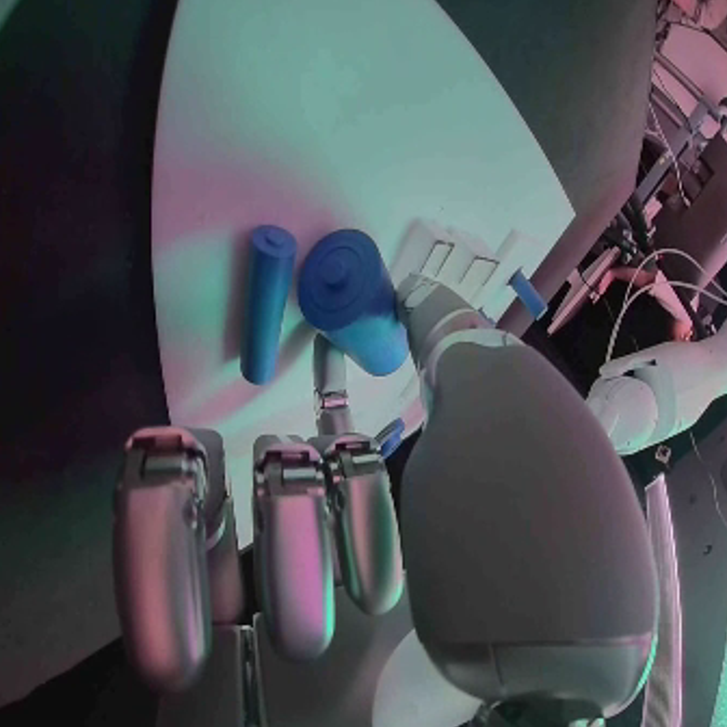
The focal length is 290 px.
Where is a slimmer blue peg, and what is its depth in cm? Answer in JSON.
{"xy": [267, 301], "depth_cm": 8.4}
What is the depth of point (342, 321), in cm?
10.7
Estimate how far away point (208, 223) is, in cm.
6.6
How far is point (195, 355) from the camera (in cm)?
9.2
